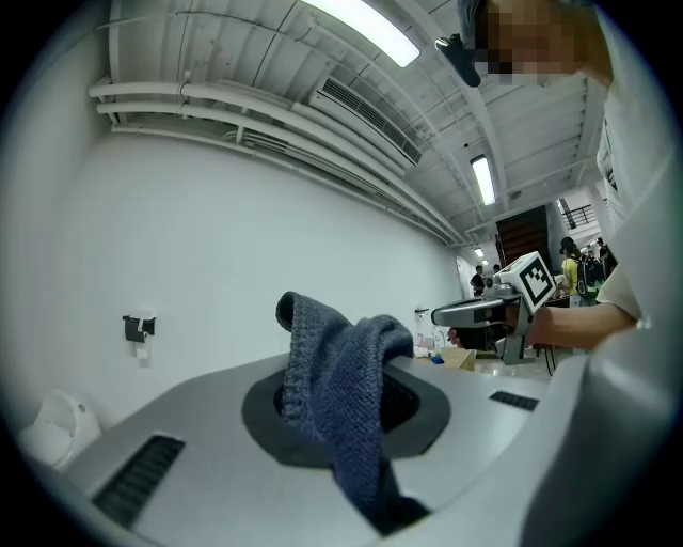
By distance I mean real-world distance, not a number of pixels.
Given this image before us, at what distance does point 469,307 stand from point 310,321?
0.803 feet

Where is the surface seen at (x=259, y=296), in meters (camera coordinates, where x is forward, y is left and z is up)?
(1.046, 0.565, -0.186)

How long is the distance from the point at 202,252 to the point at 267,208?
0.605 metres

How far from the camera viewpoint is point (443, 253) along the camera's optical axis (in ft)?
11.648

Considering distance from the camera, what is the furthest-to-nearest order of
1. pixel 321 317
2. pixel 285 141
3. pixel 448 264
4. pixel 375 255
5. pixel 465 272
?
pixel 465 272 → pixel 448 264 → pixel 375 255 → pixel 285 141 → pixel 321 317

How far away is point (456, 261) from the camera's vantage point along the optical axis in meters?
4.149

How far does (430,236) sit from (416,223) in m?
0.951

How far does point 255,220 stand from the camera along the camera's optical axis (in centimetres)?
113.6

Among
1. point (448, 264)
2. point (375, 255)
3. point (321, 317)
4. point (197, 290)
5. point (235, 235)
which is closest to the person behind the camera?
point (321, 317)

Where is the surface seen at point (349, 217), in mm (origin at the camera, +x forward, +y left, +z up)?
(1777, -96, 597)

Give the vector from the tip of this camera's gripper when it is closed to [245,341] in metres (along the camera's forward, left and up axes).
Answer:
(0.805, 0.629, -0.415)

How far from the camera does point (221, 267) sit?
0.925m

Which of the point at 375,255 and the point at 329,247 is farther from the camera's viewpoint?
the point at 375,255

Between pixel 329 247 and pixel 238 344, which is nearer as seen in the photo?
pixel 238 344

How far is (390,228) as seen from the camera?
7.394ft

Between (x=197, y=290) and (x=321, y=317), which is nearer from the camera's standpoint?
(x=321, y=317)

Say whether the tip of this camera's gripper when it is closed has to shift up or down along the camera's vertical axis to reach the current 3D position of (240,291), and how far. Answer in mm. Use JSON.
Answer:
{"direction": "down", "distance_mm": 89}

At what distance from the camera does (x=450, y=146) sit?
143.0 centimetres

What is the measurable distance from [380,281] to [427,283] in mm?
1305

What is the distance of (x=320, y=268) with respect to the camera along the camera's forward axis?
4.593 feet

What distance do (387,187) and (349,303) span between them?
1.403m

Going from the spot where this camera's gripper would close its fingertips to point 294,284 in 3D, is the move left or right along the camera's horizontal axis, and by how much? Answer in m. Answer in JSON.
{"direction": "left", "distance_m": 0.373}

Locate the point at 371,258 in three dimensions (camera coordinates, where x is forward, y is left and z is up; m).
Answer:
(1.843, -0.358, 0.138)

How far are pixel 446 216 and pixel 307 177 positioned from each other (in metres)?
3.049

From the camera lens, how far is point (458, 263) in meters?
4.163

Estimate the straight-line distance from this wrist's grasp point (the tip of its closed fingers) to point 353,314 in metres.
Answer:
1.441

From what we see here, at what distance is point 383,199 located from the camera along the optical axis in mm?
2167
